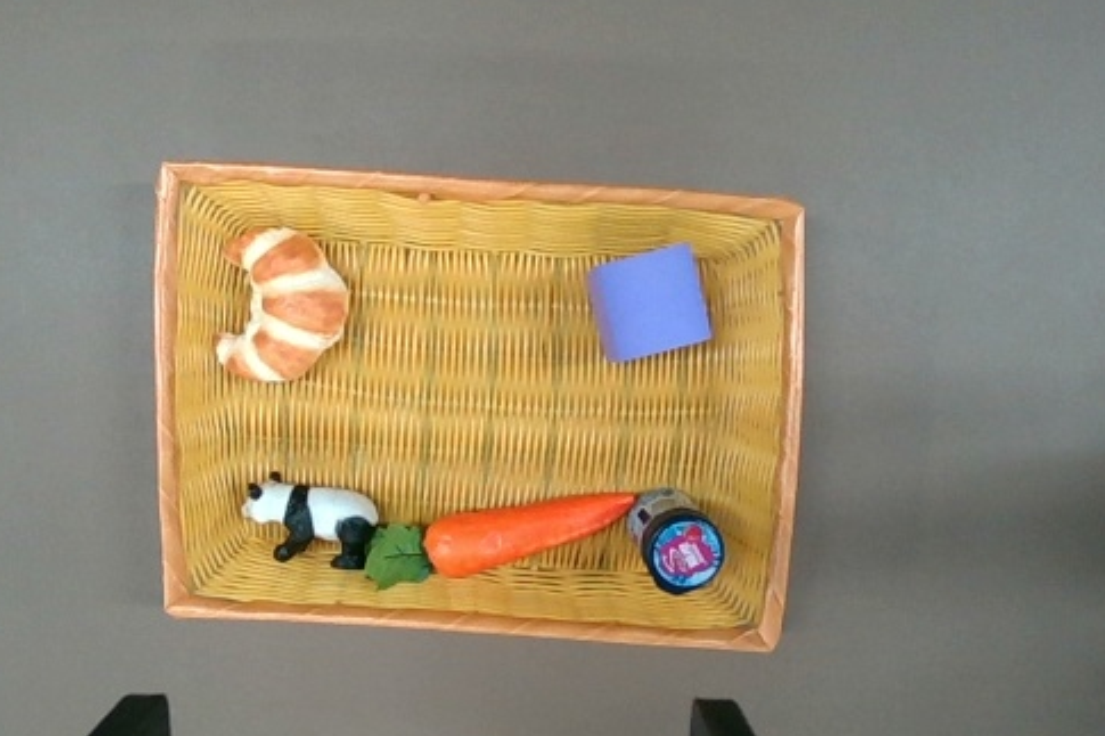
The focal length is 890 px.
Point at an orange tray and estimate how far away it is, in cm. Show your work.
Location: (479, 614)
Edge pixels: (155, 387), (801, 426)
Apparent size = sqrt((801 - 155)^2 + (426 - 387)^2) = 647 px
Real size ≈ 39.9 cm
Distance from the camera = focal length * real size / apparent size = 890 * 39.9 / 647 = 54.9 cm
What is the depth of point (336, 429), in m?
0.608
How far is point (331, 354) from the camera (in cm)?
60.2
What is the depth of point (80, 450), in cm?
61.4
